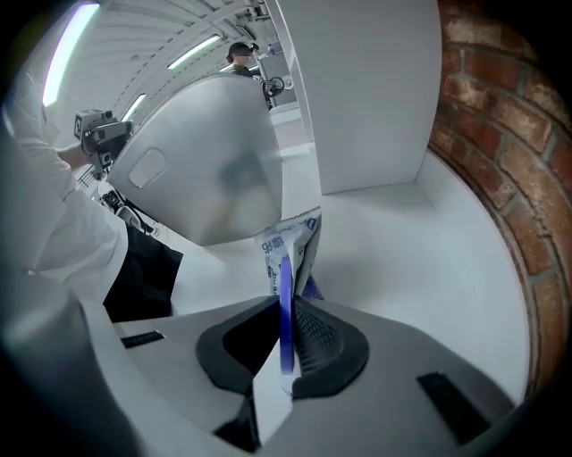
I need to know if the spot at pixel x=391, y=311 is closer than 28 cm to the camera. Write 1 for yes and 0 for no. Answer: 1
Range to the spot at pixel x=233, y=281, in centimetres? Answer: 22.1 cm
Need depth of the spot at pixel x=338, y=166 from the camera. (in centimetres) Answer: 22.2 cm
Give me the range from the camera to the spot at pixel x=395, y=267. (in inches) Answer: 6.5 in
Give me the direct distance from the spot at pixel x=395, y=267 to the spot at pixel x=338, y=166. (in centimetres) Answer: 19.3 cm
